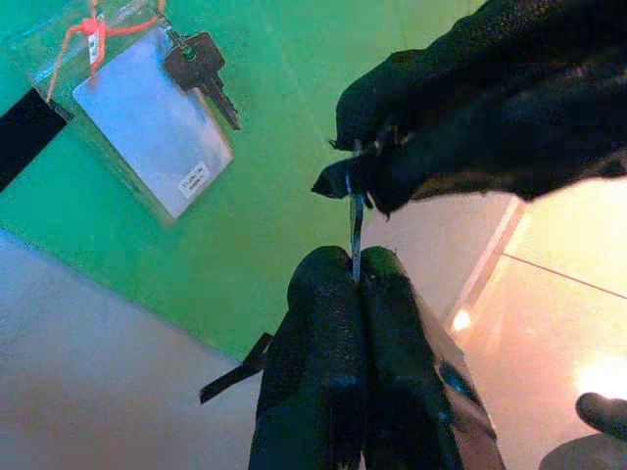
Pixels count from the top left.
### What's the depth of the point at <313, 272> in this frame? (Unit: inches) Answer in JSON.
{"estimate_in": 3.4}

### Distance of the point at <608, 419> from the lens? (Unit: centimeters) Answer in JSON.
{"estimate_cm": 63.3}

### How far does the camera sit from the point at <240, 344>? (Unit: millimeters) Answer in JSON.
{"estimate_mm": 326}

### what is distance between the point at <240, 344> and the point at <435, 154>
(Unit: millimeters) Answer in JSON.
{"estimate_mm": 284}

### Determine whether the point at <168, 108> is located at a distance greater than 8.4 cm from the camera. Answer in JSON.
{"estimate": true}

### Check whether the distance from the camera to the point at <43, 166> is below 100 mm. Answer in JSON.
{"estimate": false}

